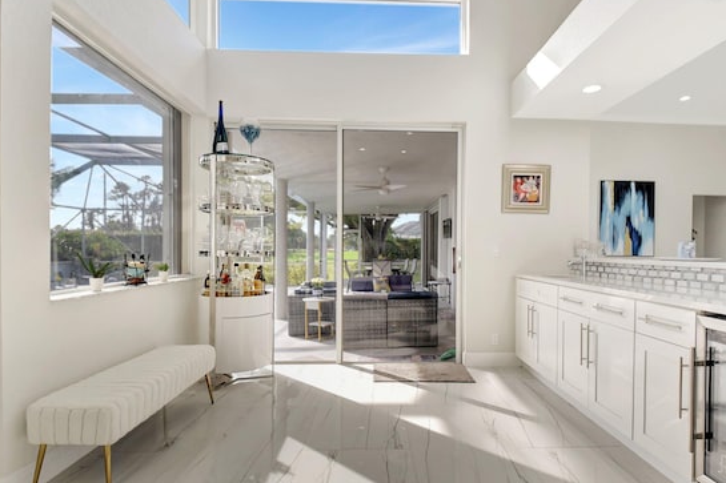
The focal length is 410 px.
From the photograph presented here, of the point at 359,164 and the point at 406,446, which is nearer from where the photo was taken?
the point at 406,446

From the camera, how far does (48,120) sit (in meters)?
2.15

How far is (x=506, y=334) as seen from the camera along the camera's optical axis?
156 inches

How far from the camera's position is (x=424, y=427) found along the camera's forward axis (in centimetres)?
261

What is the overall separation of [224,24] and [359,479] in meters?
4.13

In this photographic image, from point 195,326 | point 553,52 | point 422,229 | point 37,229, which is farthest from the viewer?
point 422,229

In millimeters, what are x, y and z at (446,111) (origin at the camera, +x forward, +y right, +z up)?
(3961, 825, 1269)

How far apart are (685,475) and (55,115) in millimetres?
3705

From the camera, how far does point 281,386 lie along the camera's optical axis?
348 cm

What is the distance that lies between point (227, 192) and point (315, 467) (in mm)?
2443

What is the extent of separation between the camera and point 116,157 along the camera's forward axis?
9.73 ft

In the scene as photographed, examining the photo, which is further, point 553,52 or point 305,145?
point 305,145

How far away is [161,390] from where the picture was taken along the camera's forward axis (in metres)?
2.27

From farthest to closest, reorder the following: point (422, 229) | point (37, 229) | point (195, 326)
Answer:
point (422, 229), point (195, 326), point (37, 229)

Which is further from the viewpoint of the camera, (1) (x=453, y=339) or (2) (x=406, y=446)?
(1) (x=453, y=339)

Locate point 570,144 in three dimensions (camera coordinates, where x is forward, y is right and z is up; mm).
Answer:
(3940, 2057, 960)

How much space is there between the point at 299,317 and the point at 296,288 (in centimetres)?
36

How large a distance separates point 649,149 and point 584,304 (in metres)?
3.08

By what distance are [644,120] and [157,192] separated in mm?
5160

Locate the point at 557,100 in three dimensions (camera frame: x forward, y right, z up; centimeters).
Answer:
(342, 167, 121)

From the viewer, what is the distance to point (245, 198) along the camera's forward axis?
3.78 metres

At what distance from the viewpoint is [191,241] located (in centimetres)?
397

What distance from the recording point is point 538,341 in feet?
11.1
